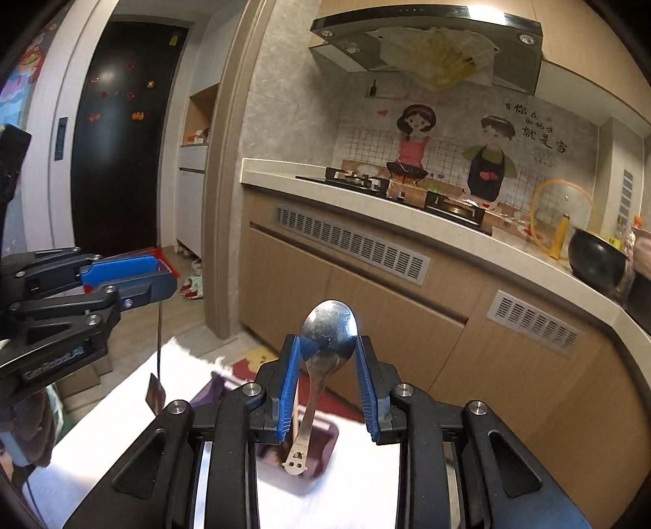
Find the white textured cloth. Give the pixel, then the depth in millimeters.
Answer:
(350,484), 283 millimeters

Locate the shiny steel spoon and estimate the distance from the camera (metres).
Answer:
[328, 340], 0.121 metres

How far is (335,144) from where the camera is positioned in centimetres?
132.9

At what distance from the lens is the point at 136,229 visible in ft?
5.934

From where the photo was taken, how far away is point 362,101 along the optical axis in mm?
1145

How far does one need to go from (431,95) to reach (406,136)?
0.875 ft

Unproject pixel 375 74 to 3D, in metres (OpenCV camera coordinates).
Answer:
(0.272, -1.122, 1.041)

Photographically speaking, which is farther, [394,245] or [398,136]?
[398,136]

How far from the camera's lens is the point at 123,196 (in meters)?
1.578

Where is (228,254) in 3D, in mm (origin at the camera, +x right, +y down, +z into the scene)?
(-442, -97, 1074)

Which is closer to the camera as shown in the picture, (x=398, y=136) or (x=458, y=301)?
(x=458, y=301)

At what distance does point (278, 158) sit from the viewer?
1.068m

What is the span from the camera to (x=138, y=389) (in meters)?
0.340

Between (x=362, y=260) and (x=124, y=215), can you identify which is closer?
(x=362, y=260)

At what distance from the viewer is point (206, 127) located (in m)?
1.746

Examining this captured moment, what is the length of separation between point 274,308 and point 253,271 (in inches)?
7.62

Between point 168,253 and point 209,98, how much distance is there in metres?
1.444

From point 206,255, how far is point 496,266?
113.6 centimetres

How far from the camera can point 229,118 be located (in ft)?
2.573
